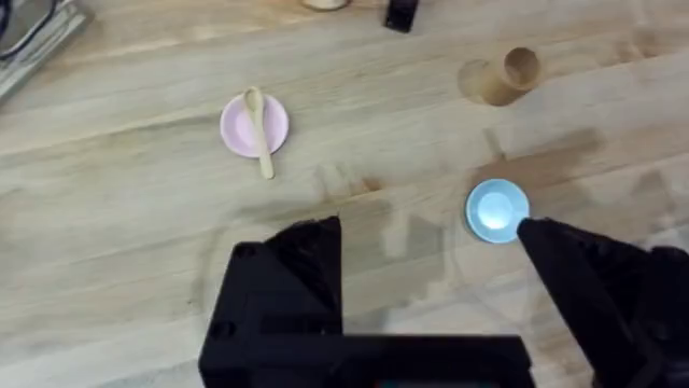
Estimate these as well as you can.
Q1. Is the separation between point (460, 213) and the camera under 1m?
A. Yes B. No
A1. A.

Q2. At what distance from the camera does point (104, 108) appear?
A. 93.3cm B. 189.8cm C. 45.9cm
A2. C.

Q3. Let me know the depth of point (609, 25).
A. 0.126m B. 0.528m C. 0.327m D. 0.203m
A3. B.

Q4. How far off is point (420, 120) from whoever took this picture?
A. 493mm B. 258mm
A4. A.

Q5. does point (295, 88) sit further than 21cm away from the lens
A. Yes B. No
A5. A.

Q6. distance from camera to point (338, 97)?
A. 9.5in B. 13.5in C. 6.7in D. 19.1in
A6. D.

